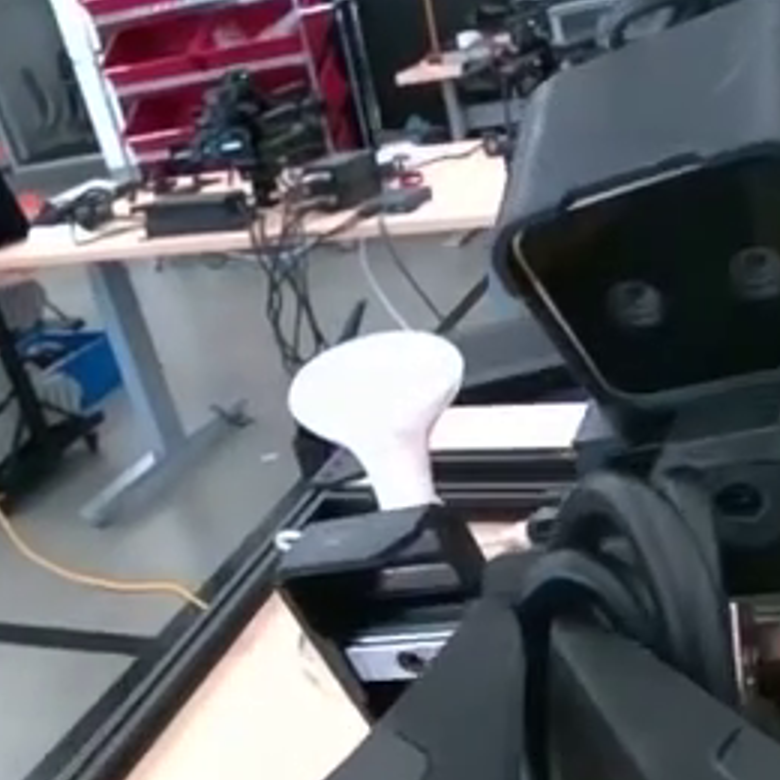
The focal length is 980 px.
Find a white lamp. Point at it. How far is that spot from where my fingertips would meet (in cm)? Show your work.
Where the fingertips would meet: at (538, 655), depth: about 11.0 cm
White lamp: at (370, 391), depth: about 50.1 cm
Ahead = object depth - fingertip depth = 50.1 - 11.0 = 39.1 cm
Right of the fingertips: about -5.0 cm
Down from the fingertips: about -6.8 cm
Total distance = sqrt(ahead^2 + right^2 + down^2) = sqrt(39.1^2 + (-5.0)^2 + (-6.8)^2) = 40.0 cm
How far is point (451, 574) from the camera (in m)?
0.17
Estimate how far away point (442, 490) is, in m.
0.71
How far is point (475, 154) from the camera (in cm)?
216.7
